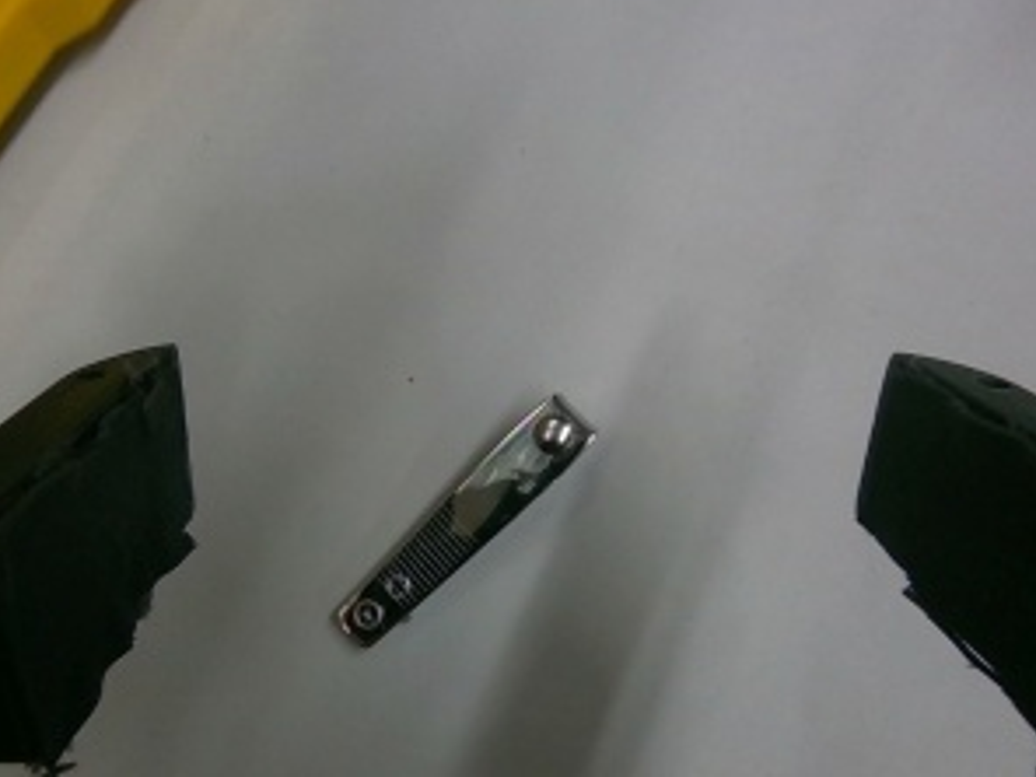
will need to grip the small metal clip located at (551, 435), how wide is it
Reply in plain English.
The real width of the small metal clip located at (551, 435) is roughly 10 mm.

how far away is the small metal clip located at (551, 435) from the camera in this shot
Reply in plain English.
The small metal clip located at (551, 435) is at a depth of 141 mm.

What's the physical length of the small metal clip located at (551, 435)? Reply in plain English.
The estimate for the length of the small metal clip located at (551, 435) is 57 mm.

